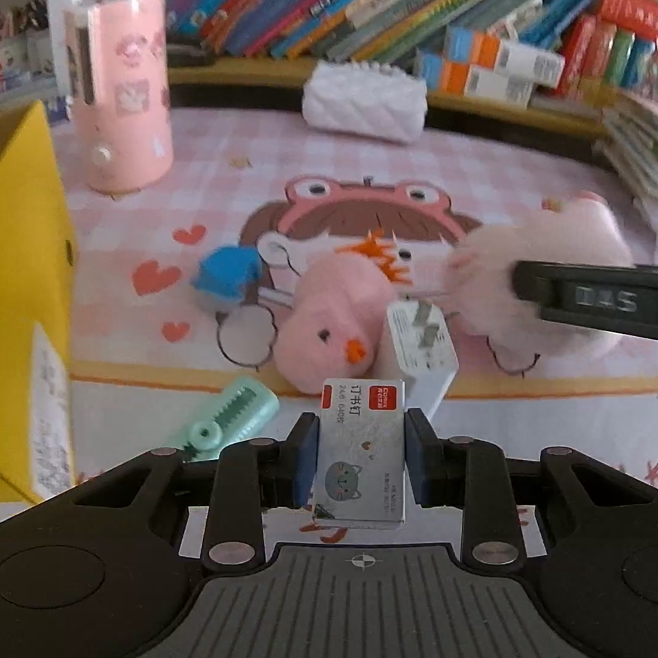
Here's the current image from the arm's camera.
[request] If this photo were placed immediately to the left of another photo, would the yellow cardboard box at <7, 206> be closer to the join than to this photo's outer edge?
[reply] no
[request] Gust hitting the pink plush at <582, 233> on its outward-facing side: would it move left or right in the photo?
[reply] left
